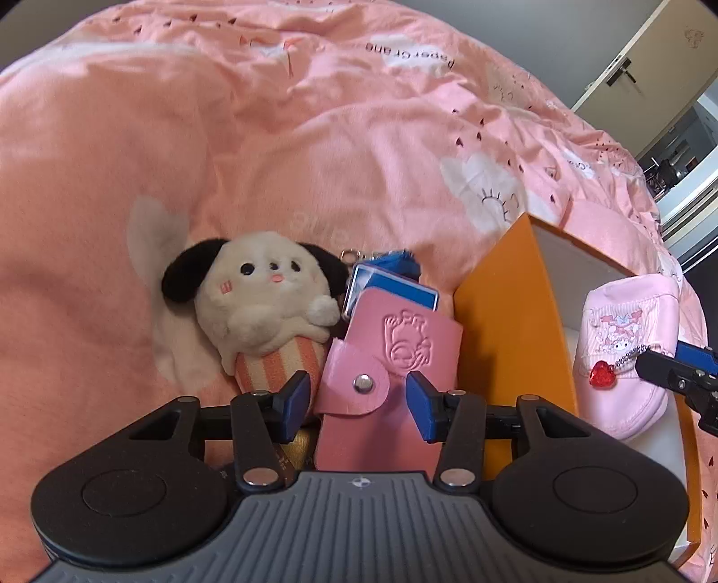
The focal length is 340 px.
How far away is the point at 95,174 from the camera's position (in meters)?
0.113

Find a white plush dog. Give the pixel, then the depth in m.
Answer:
(265, 296), 0.163 m

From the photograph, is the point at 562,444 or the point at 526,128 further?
the point at 526,128

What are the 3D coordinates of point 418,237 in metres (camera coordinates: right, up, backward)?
(0.050, 0.055, -0.285)

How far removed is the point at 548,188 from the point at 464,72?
0.293 metres

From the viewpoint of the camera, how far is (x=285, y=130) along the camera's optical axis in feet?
0.938

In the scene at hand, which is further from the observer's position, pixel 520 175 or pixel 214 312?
pixel 520 175

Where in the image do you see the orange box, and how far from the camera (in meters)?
[503,314], 0.230 meters

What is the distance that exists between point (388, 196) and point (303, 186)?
8.6 centimetres

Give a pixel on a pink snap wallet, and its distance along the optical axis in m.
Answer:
[391, 354], 0.165 m

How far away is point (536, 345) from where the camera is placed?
0.610 feet

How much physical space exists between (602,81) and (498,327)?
213.6 cm

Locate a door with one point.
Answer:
[637, 67]

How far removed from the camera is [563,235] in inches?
9.71

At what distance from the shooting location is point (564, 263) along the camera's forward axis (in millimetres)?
270

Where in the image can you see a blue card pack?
(391, 287)

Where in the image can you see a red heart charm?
(601, 375)

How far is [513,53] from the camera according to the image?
1.363m

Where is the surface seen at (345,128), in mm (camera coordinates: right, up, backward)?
(-14, 177, -314)

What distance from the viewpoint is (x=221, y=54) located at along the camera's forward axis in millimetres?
271

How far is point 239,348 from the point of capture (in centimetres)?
16.4

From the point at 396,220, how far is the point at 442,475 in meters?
0.248

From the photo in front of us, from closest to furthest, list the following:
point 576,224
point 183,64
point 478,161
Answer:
point 183,64 < point 478,161 < point 576,224
